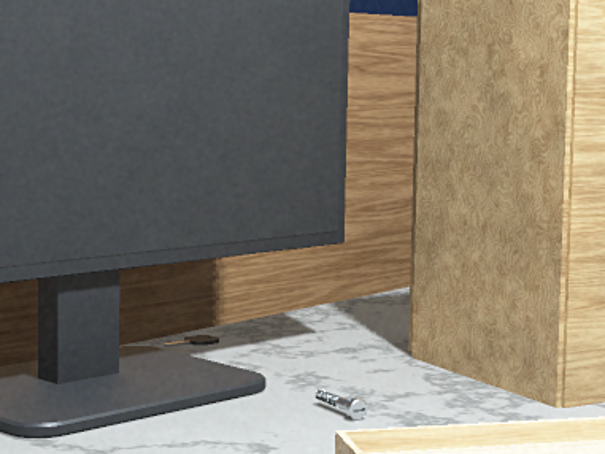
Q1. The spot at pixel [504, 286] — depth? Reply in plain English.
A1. Relative to the camera, the spot at pixel [504, 286] sits at a depth of 109.1 cm.

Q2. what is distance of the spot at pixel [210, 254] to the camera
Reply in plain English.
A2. The distance from the camera to the spot at pixel [210, 254] is 113.5 cm.

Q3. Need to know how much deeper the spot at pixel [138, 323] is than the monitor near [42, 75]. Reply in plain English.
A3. The distance from the camera to the spot at pixel [138, 323] exceeds that to the monitor near [42, 75] by 53.4 cm.

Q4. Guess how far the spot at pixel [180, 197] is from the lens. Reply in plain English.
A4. From the look of it, the spot at pixel [180, 197] is 110.7 cm from the camera.

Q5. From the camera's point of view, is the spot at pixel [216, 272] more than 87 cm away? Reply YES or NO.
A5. YES

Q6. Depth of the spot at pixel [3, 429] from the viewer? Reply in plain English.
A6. The spot at pixel [3, 429] appears at a camera distance of 95.9 cm.

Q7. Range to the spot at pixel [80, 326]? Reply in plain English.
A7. The spot at pixel [80, 326] appears at a camera distance of 106.6 cm.

